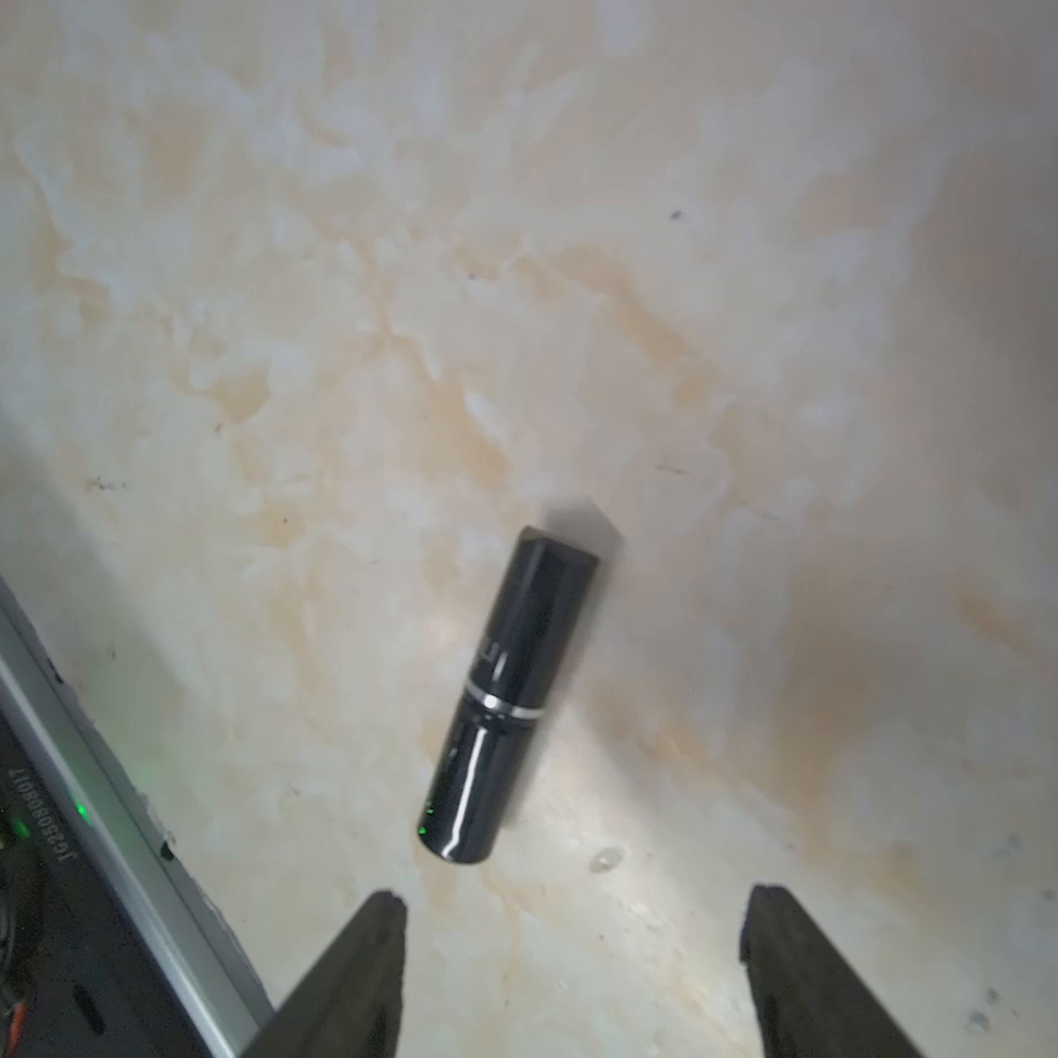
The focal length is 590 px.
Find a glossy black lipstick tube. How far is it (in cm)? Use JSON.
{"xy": [543, 589], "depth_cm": 13.5}
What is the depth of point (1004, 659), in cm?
12.6
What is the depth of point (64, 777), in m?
0.188
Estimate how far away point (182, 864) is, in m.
0.183
